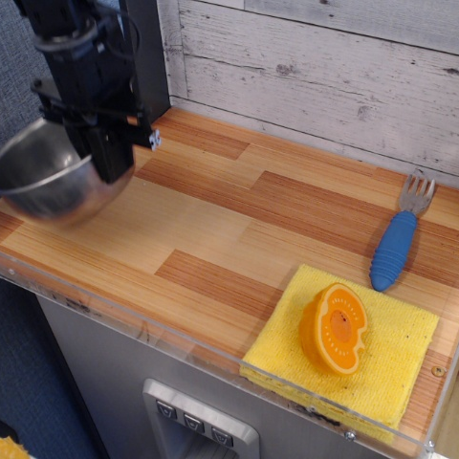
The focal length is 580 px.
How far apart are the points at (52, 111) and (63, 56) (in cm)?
6.8
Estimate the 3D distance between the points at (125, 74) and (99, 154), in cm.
5.8
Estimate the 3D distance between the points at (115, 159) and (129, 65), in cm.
6.5
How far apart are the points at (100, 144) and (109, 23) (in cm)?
7.9
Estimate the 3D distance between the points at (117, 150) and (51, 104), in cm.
6.0
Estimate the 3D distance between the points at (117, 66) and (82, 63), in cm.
3.1
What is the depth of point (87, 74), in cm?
36.6
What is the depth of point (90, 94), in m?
0.373
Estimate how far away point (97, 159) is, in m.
0.426
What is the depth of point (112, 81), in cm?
38.7
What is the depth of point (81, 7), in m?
0.348
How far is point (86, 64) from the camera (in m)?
0.363
